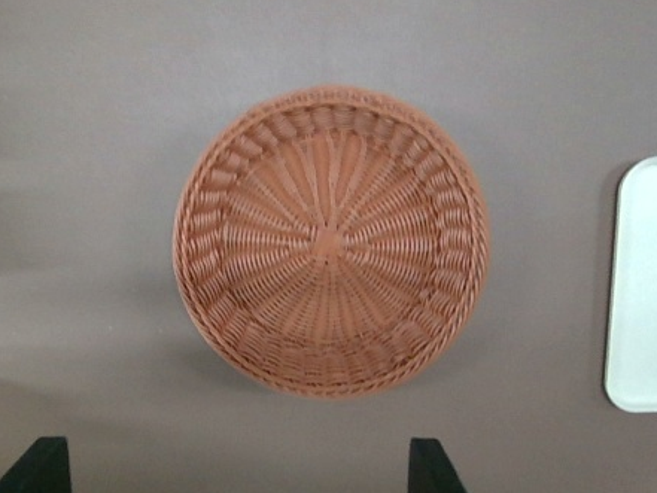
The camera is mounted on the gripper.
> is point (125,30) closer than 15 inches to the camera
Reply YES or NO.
NO
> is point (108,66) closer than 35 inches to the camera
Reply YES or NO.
YES
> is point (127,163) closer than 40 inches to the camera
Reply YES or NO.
YES
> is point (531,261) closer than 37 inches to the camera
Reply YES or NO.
YES
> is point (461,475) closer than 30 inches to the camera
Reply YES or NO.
YES
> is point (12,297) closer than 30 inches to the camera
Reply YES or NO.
YES
